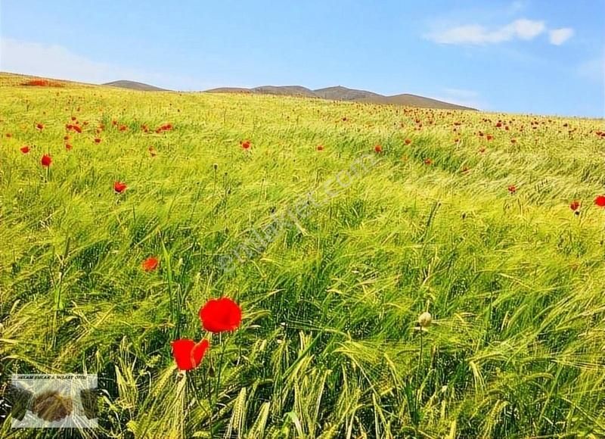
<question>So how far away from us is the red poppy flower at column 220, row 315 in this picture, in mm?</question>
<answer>1003mm</answer>
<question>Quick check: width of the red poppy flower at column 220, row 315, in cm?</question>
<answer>6.5cm</answer>
